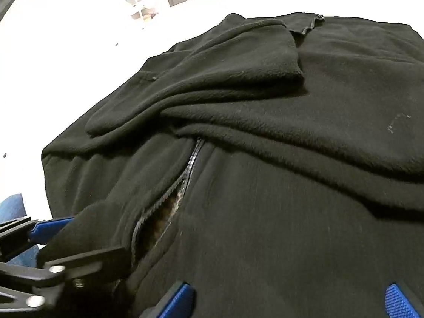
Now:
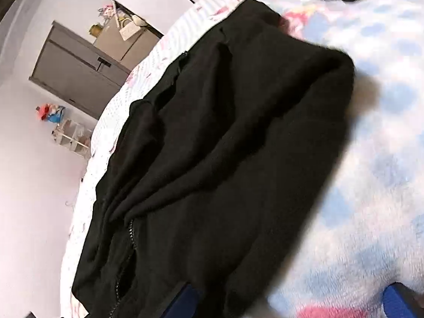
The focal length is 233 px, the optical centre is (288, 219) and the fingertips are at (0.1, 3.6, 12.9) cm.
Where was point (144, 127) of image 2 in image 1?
[286, 53]
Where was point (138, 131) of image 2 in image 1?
[269, 52]
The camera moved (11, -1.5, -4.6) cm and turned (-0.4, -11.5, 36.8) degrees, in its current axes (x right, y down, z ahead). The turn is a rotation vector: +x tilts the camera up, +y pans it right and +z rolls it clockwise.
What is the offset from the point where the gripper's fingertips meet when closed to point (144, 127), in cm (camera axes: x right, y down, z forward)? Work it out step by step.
In image 1: (286, 53)
Lens distortion: too large to triangulate
Depth by eye ≈ 20.5 cm
Right of the camera ≈ -15.9 cm
Down from the camera ≈ -10.2 cm
From the fingertips = (right, down, depth) - fingertips = (-15.9, -10.2, 20.5) - (0.1, 3.6, 12.9) = (-16.0, -13.8, 7.6) cm
Between the fingers? no
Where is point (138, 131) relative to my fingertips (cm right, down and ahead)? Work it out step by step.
In image 1: (269, 52)
Lens distortion: too large to triangulate
Depth by eye ≈ 20.8 cm
Right of the camera ≈ -16.9 cm
Down from the camera ≈ -9.9 cm
From the fingertips = (right, down, depth) - fingertips = (-16.9, -9.9, 20.8) - (0.1, 3.6, 12.9) = (-17.0, -13.5, 7.9) cm
Between the fingers? no
